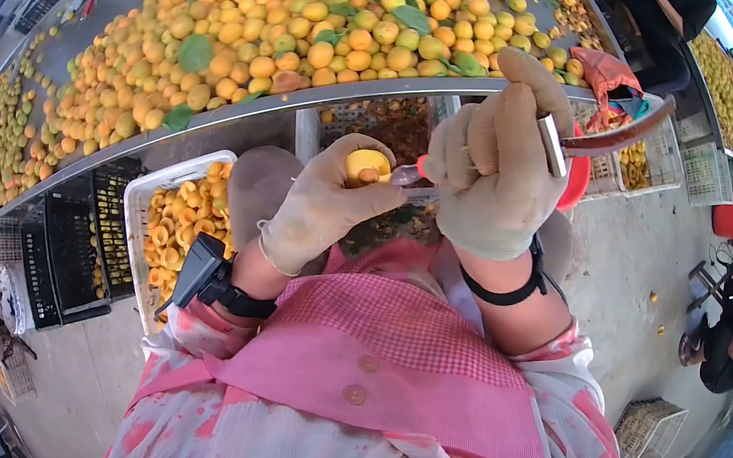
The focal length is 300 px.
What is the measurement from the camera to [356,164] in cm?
25.4

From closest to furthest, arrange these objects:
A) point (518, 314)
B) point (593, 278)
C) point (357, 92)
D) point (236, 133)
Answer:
point (518, 314) → point (357, 92) → point (236, 133) → point (593, 278)

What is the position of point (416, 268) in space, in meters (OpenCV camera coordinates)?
(0.079, 0.063, 0.462)

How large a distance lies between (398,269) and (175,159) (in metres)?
0.86

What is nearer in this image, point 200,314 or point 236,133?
point 200,314

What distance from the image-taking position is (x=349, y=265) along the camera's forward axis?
491 millimetres

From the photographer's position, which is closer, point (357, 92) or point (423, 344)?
point (423, 344)

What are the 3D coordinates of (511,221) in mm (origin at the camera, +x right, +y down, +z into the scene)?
(74, -4, 139)

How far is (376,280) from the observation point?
1.054 ft

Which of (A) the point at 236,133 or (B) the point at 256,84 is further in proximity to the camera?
(A) the point at 236,133

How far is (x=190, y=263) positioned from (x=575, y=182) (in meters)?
0.84

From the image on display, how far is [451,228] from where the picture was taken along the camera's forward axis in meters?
0.18

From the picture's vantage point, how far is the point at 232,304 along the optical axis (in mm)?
247

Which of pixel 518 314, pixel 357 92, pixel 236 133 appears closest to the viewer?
pixel 518 314

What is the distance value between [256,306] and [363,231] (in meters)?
0.59

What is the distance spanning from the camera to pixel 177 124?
39.8cm

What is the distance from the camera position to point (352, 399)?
7.17 inches

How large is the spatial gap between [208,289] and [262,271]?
2.06 inches

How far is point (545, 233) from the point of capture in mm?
356

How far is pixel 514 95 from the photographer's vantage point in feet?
0.38

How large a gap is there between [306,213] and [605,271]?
1195 mm

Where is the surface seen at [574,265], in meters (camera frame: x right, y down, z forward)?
(0.755, 0.133, 0.877)

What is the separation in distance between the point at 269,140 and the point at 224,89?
36.9cm
